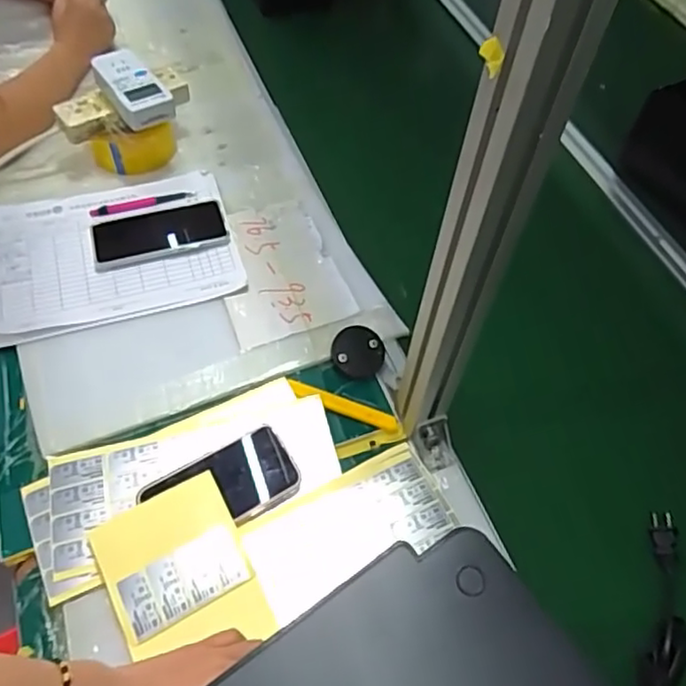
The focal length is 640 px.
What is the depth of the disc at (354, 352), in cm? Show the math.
Opposite edges: (330, 352), (385, 352)
True size parallel to the image plane ≈ 6.2 cm
Apparent size = 385 - 330 = 55 px
Depth = focal length * true size / apparent size = 640 * 6.2 / 55 = 72.1 cm
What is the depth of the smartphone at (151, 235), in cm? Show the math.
Opposite edges: (93, 248), (224, 218)
True size parallel to the image plane ≈ 16.7 cm
Apparent size = sqrt((224 - 93)^2 + (248 - 218)^2) = 134 px
Depth = focal length * true size / apparent size = 640 * 16.7 / 134 = 79.8 cm
